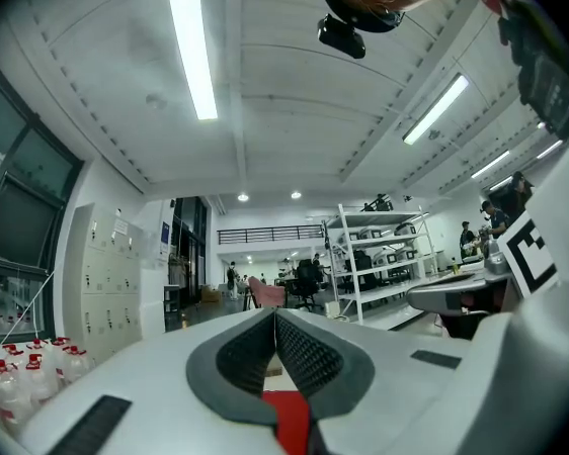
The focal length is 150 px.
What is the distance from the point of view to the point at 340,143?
7.417 ft

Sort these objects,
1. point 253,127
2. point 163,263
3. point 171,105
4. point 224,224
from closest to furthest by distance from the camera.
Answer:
point 171,105, point 253,127, point 163,263, point 224,224

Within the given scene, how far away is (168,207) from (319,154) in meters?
3.502

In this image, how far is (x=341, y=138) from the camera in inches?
84.60

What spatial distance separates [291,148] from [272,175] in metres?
0.681

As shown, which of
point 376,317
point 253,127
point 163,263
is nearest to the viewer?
point 253,127

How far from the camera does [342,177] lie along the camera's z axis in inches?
118.01

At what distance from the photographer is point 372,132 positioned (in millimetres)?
2028

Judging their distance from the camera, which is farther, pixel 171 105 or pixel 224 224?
pixel 224 224

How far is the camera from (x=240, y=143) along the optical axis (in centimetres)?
181.0

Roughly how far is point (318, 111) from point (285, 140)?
0.615 metres

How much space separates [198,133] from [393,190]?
4126 millimetres

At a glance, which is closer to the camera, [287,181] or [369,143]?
[369,143]

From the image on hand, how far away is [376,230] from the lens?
2346 mm

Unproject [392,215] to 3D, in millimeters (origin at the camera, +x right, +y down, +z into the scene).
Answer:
(1956, -224, 2519)

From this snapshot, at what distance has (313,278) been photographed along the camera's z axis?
3.413 metres

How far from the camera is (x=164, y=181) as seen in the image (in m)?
2.343

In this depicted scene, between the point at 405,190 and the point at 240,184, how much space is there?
13.079 feet

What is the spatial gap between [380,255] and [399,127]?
2079 mm

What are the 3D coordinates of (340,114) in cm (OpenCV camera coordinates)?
(75.5, -149.0, 174.7)

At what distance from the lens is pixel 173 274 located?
9.841 feet

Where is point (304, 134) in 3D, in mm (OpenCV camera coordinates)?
(296, -1336, 2049)

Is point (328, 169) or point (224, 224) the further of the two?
point (224, 224)
